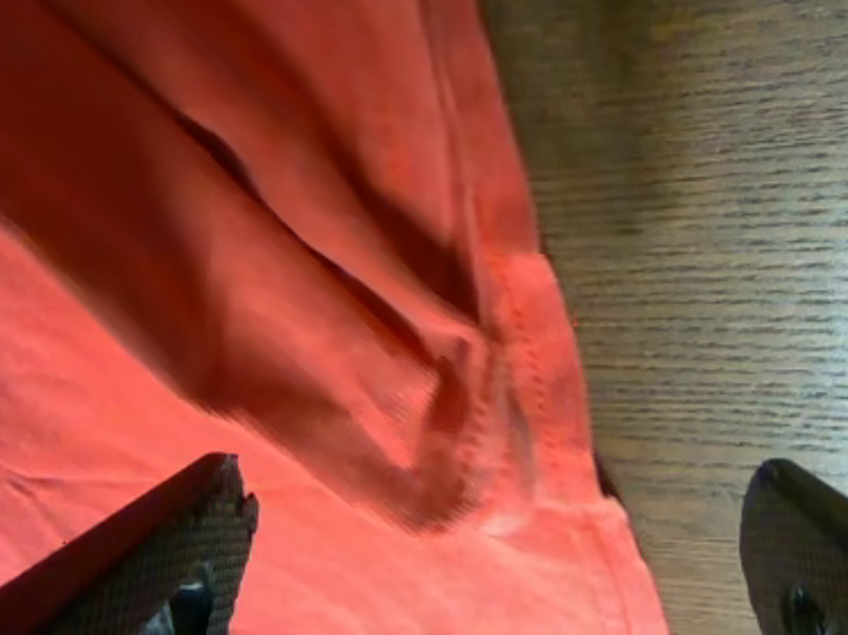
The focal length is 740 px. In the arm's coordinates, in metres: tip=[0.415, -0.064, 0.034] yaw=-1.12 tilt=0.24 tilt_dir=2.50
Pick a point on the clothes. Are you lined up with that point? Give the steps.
Clothes: pixel (116, 159)
Where the gripper would land: (547, 303)
Offset right in the picture ≈ -0.078 m
Offset up in the picture ≈ 0.020 m
Picture right, in the arm's axes = (cos(yaw), sin(yaw)) = (cos(-1.12), sin(-1.12)) = (0.436, -0.900)
Picture up, in the arm's axes = (-sin(yaw), cos(yaw)) = (0.900, 0.436)
Move = offset right * picture right + offset up * picture up = -0.078 * (0.436, -0.900) + 0.020 * (0.900, 0.436) = (-0.016, 0.079) m
Goal = tip + move = (0.415, -0.064) + (-0.016, 0.079) = (0.399, 0.015) m
Distance to move = sqrt((-0.016)^2 + 0.079^2) = 0.081 m
Lined up (within 0.02 m)? 0.081 >= 0.02, so no
